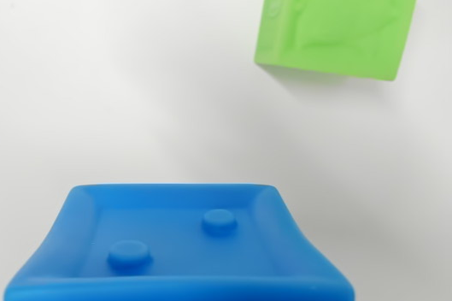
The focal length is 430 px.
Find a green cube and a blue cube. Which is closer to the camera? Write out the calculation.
Green cube: pixel (343, 26), depth ≈ 18.1 cm
Blue cube: pixel (116, 268), depth ≈ 7.7 cm
Compare the depths: 7.7 < 18.1
Closer: blue cube
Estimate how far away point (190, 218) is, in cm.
9.8
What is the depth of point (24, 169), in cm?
25.0
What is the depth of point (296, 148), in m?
0.247
